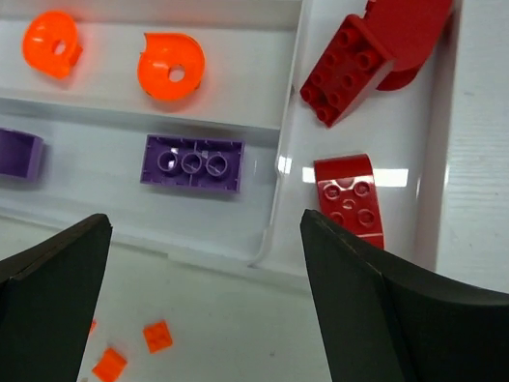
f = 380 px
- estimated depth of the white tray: 25.9 cm
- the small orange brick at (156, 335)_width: 1.6 cm
